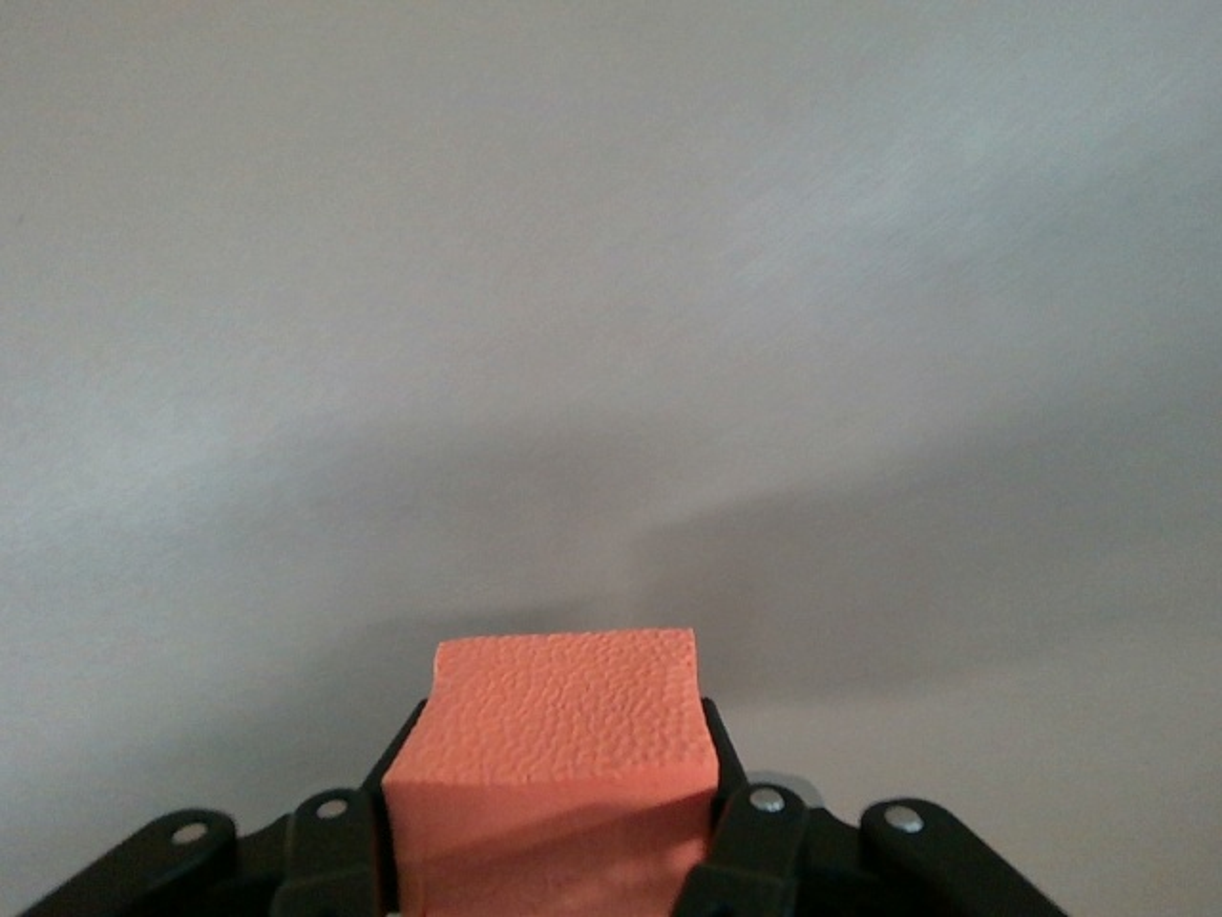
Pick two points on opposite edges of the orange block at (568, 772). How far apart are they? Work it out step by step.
Real size ≈ 5.3 cm
Opposite edges: (388, 772), (716, 772)
Size in pixels = 716 − 388 = 328 px
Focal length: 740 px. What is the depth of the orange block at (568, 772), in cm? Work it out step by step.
Distance from the camera = focal length × real size / size in pixels = 740 × 5.3 / 328 = 12.0 cm
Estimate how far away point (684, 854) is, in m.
0.12
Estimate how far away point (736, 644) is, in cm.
23.7
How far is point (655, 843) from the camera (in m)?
0.12
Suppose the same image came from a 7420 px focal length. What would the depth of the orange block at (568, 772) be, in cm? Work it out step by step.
Distance from the camera = focal length × real size / size in pixels = 7420 × 5.3 / 328 = 119.9 cm
